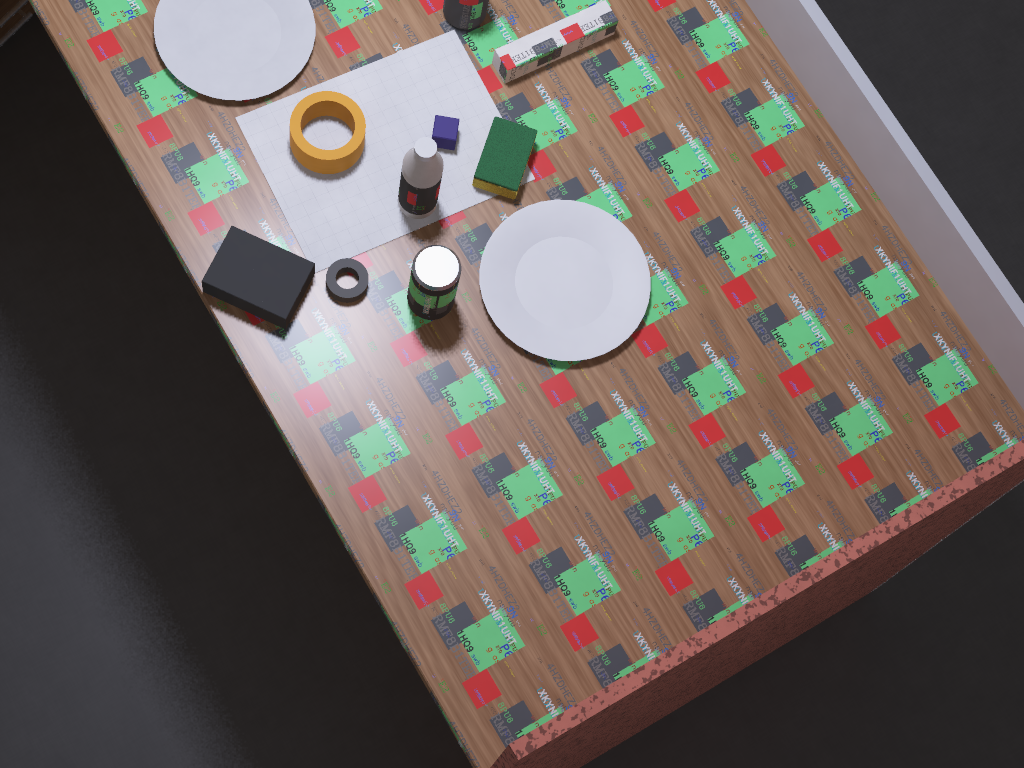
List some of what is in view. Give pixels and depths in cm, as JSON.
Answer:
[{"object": "bottle", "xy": [420, 179], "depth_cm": 260.3}, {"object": "box", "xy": [258, 277], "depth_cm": 262.9}]

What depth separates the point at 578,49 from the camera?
283.5 cm

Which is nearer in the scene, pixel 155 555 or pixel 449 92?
pixel 449 92

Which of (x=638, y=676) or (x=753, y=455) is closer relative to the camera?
(x=638, y=676)

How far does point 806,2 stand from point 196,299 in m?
1.400

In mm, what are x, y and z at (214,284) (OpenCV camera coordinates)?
(-403, -135, 2619)

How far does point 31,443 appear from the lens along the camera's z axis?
11.537ft

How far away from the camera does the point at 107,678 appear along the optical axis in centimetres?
340.1

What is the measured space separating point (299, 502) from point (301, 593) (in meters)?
0.169

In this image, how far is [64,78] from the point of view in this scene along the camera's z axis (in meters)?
3.747

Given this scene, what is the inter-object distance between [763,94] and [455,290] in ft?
1.928

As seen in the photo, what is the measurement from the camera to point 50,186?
367.5 cm

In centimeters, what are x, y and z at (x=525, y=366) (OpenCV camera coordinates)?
(1.9, -2.4, 267.6)

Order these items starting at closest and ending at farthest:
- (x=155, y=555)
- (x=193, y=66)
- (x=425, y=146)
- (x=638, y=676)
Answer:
(x=638, y=676) → (x=425, y=146) → (x=193, y=66) → (x=155, y=555)

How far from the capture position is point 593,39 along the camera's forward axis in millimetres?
2830

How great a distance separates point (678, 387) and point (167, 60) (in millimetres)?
858

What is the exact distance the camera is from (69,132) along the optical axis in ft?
12.183

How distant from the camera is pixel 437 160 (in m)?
2.596
